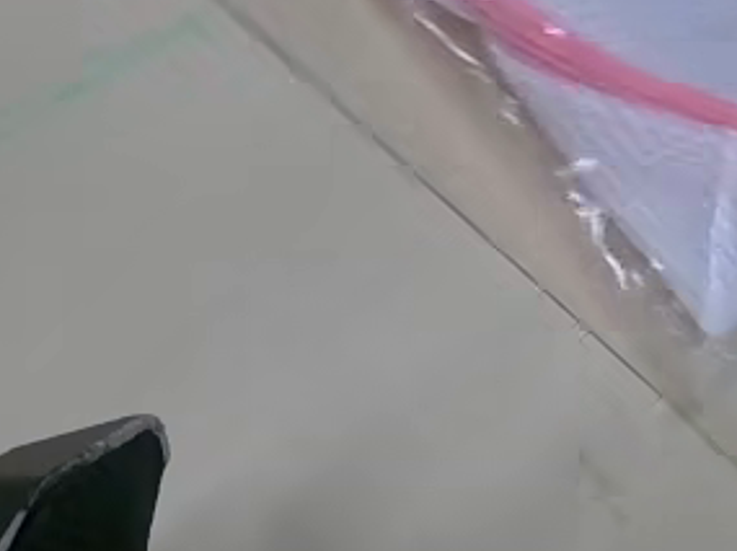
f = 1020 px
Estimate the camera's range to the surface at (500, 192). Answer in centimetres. 23.3 centimetres.
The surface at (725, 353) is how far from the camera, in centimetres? 22.9 centimetres.
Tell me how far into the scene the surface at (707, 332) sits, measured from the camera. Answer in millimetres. 231 millimetres.
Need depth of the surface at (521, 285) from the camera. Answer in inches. 8.8 inches.
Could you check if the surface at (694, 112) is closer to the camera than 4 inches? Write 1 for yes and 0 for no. 0
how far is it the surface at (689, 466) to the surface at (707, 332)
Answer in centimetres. 3.6 centimetres.
